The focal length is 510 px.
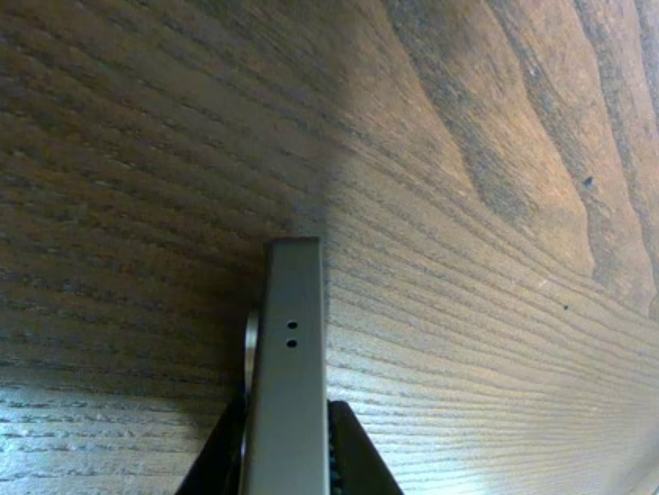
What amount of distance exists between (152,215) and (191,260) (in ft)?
0.034

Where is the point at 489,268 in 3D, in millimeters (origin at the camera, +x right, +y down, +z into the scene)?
(39, 5, 128)

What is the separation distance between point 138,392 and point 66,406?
0.011 metres

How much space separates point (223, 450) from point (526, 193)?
0.287 ft

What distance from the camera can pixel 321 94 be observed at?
0.240 feet

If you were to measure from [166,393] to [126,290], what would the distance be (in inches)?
0.95

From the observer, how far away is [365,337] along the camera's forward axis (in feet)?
0.367

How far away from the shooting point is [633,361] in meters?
0.263

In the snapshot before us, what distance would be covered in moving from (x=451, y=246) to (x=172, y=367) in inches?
2.51

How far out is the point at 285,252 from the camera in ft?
0.264

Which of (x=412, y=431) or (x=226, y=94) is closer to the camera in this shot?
(x=226, y=94)

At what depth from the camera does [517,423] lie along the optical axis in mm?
207

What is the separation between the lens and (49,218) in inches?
2.33

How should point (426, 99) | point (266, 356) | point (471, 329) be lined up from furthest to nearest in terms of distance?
point (471, 329)
point (426, 99)
point (266, 356)

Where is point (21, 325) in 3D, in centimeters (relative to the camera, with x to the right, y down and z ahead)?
(-4.0, 1.0, 6.4)

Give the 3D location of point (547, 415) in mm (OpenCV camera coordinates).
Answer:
(95, 74, 227)

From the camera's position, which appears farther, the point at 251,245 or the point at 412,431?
the point at 412,431

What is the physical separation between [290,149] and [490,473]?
0.200m

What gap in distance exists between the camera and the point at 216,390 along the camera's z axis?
3.63 inches

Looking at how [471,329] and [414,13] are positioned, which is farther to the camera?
[471,329]

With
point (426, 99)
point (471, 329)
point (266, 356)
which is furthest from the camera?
point (471, 329)

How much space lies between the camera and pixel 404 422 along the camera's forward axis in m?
0.145

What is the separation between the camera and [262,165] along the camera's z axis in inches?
2.88
